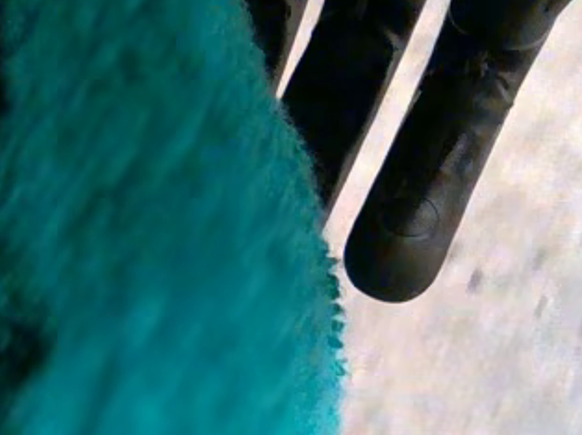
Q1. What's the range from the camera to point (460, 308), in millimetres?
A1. 487

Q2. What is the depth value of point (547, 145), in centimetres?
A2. 48.6

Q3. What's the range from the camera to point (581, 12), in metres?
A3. 0.487

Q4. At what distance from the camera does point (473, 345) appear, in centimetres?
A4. 48.5

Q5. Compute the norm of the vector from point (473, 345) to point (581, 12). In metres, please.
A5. 0.214

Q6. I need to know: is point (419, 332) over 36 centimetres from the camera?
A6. Yes

